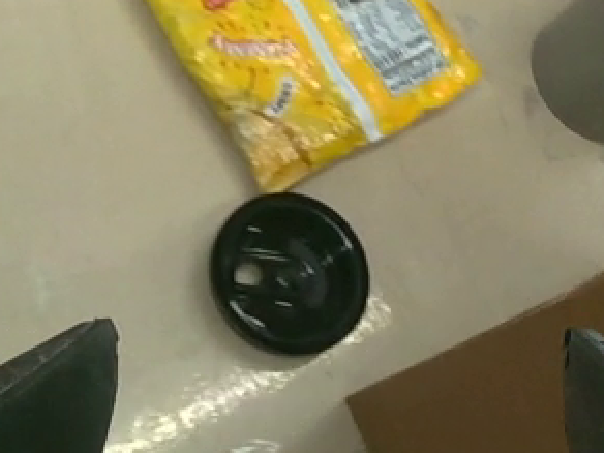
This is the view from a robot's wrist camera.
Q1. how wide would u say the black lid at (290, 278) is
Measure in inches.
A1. about 3.4 inches

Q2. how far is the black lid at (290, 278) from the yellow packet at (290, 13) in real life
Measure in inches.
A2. about 6.3 inches

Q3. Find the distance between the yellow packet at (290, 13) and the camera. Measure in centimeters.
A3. about 48.2 centimeters

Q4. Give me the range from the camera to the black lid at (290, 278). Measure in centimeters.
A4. about 44.0 centimeters

